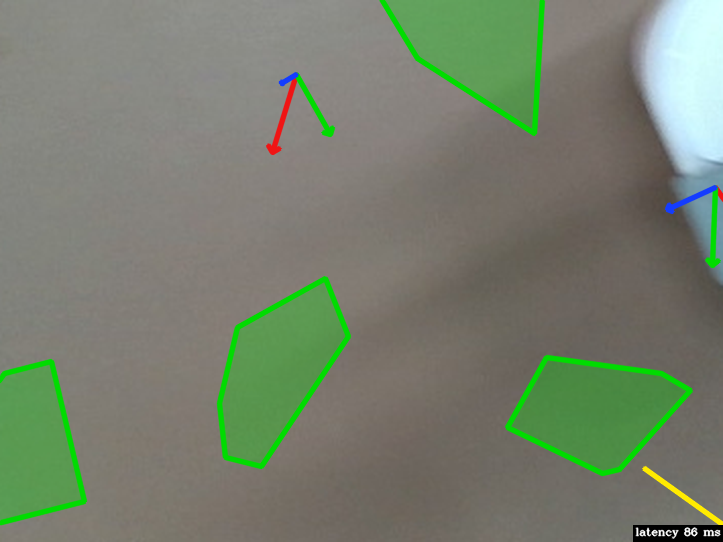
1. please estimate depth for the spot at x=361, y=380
22.2 inches.
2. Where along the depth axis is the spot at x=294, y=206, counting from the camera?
20.7 inches.
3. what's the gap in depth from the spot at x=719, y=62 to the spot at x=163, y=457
9.5 inches.
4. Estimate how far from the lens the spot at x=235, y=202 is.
20.7 inches.
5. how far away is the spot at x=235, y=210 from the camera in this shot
20.8 inches.
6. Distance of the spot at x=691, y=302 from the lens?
21.0 inches.
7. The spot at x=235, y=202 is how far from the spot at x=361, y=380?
6.0 inches.
